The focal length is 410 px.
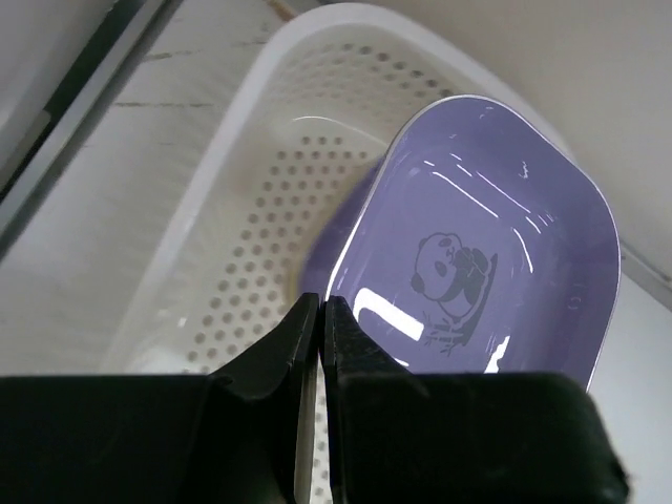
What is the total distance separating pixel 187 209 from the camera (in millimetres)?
177

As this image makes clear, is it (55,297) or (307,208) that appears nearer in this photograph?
(55,297)

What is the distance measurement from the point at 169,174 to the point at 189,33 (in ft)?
0.305

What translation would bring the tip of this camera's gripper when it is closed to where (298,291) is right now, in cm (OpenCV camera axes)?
(-2.1, 0.6, 13.0)

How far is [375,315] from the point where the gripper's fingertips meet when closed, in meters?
0.038

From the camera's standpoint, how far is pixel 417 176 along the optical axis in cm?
18.7

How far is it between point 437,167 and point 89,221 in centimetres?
19.9

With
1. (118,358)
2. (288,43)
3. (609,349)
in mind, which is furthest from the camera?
(609,349)

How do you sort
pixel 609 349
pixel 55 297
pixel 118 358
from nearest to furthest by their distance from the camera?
1. pixel 118 358
2. pixel 55 297
3. pixel 609 349

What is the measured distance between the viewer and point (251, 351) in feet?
0.302

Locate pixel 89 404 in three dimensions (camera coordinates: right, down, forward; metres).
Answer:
(-0.020, 0.011, 0.032)

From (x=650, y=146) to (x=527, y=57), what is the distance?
110 mm

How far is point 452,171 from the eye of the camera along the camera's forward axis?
19.3 cm

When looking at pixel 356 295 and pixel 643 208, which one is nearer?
pixel 356 295

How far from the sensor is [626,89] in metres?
0.255

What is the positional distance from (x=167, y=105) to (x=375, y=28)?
0.135m

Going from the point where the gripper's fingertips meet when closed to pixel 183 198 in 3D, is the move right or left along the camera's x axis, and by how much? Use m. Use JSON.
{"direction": "left", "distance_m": 0.061}

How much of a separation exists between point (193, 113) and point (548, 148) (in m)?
0.207

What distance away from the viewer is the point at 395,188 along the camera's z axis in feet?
0.594

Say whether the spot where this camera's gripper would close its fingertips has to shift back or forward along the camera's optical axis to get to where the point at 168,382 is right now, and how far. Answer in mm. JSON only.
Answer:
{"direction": "back", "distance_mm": 116}

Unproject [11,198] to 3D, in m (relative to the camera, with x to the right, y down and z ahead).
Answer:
(-0.182, -0.033, 0.225)

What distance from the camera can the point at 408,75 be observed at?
0.247 meters

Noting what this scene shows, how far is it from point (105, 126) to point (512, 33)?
0.259 meters

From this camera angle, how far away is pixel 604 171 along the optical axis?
0.332 meters

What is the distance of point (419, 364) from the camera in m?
0.191

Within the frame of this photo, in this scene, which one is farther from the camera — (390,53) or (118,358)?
(390,53)

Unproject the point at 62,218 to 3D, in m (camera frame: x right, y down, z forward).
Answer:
(-0.159, -0.022, 0.233)
